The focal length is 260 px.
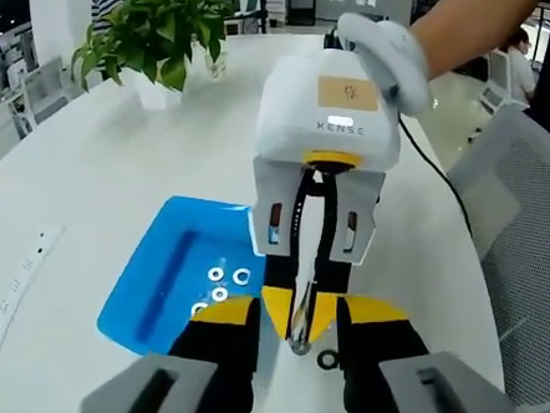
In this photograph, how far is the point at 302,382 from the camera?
18.6 centimetres

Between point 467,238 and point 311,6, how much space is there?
6.467m

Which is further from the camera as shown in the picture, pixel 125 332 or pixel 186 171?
pixel 186 171

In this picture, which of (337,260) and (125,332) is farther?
(125,332)

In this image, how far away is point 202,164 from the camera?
40.7 cm

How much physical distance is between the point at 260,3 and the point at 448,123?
7.319 ft

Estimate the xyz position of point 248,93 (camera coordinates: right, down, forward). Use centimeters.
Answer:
(-7.1, -28.1, 61.9)

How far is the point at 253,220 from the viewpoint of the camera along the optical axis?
0.170 metres

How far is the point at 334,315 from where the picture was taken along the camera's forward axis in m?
0.168

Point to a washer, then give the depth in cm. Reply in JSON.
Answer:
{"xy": [327, 360], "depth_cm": 19.8}

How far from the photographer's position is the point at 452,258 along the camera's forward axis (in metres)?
0.258

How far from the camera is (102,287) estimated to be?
0.809 feet

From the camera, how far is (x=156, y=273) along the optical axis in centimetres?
24.9

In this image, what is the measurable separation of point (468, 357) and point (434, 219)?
189 mm

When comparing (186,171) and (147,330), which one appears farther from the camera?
(186,171)

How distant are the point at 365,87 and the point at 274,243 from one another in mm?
109

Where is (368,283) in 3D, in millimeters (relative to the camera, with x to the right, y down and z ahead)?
(94, 81, 251)

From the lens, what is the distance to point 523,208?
22.6 cm
